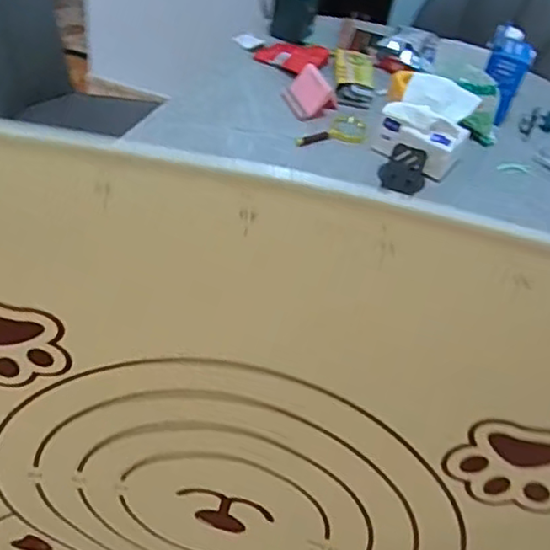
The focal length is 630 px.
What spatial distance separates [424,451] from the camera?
0.987 ft

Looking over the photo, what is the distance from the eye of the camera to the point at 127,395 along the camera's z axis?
0.311 meters

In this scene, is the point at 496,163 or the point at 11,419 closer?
the point at 11,419

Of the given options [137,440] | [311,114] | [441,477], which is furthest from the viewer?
[311,114]

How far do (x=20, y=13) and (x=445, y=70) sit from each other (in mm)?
989

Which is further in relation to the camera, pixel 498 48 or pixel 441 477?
pixel 498 48

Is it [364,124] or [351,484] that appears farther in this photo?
[364,124]

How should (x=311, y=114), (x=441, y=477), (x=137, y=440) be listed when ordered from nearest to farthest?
(x=441, y=477) → (x=137, y=440) → (x=311, y=114)

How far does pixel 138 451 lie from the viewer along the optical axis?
0.350 meters

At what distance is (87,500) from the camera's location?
1.269 ft

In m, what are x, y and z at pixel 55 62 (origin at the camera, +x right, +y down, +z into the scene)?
(-0.567, -0.548, 1.617)

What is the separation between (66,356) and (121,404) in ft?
0.150

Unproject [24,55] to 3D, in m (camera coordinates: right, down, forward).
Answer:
(-0.599, -0.525, 1.496)

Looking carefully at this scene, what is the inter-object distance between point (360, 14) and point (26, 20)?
869 mm

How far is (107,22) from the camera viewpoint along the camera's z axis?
2316 millimetres

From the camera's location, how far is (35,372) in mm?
295

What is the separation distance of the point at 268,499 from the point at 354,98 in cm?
102.5

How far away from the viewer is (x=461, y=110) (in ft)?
3.610

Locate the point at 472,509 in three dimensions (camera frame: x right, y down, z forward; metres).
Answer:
(0.099, 0.117, 0.318)

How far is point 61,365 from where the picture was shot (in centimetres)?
29.2

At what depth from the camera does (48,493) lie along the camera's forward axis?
1.249 ft

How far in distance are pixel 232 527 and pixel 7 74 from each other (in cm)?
135.7

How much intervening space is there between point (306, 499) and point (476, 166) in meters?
1.026
